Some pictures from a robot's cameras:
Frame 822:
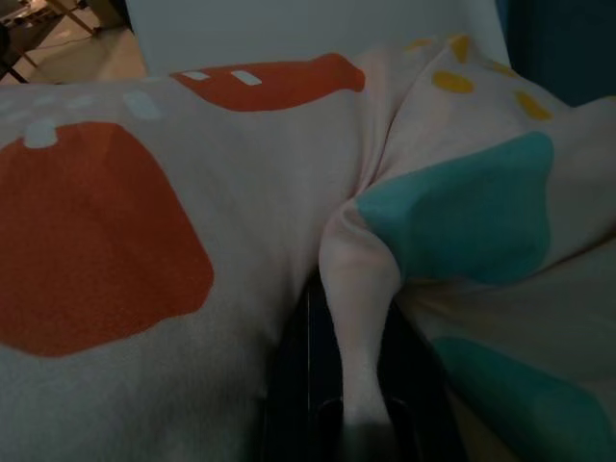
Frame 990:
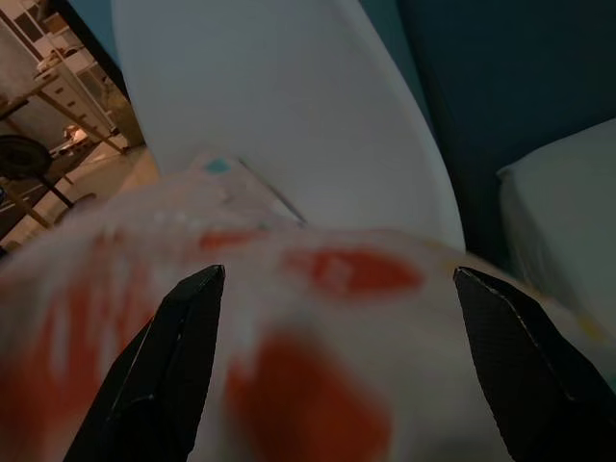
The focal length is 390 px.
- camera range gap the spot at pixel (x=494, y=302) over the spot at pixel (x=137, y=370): 2.1 centimeters
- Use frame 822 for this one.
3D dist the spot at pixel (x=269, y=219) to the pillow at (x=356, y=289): 2.8 centimeters
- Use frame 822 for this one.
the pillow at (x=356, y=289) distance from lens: 7.1 centimeters
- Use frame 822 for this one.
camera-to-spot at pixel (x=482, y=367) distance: 8.0 centimeters
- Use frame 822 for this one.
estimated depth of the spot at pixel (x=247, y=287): 7.7 centimeters
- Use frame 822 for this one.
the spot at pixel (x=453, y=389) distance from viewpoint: 7.7 centimeters
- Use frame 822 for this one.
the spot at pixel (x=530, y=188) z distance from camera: 8.5 centimeters
